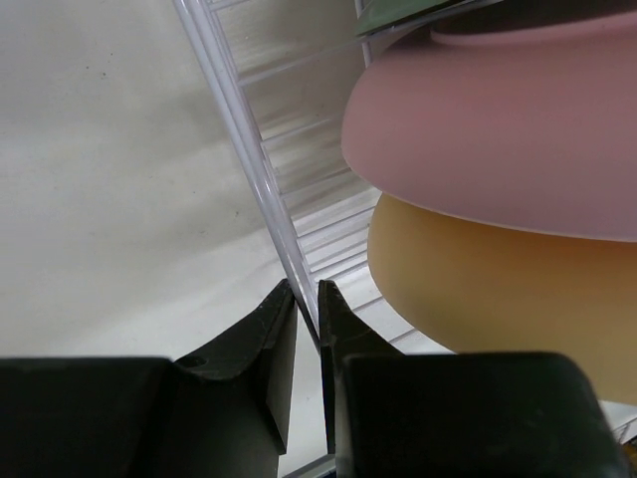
What is the distance between the camera and point 175,105 (millimetres)?
=> 186 millimeters or so.
What distance is point 505,257 from the camera at (millimetres)?
=> Around 111 millimeters.
Work out how far point 40,46 is from the camera's viewpoint. Measure in millimetres.
=> 157 millimeters, roughly.
